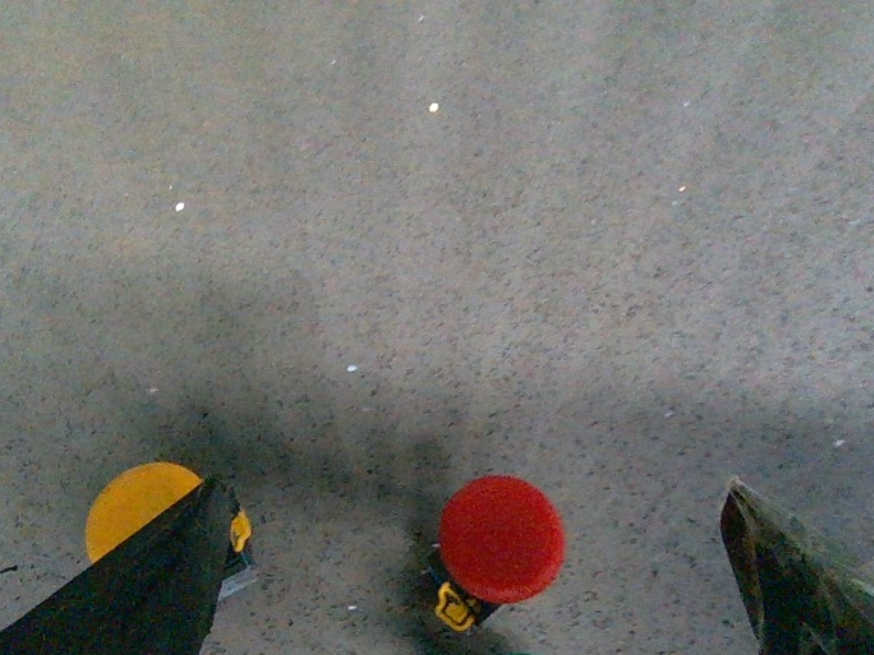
Would pushing the yellow button at pixel (136, 506) to the left, as seen from the camera, move it toward the red button at pixel (500, 538)?
Answer:
no
Should someone behind the camera, looking the same way, grab the yellow button at pixel (136, 506) with their left or right hand to avoid reaching across their body?
Answer:
left
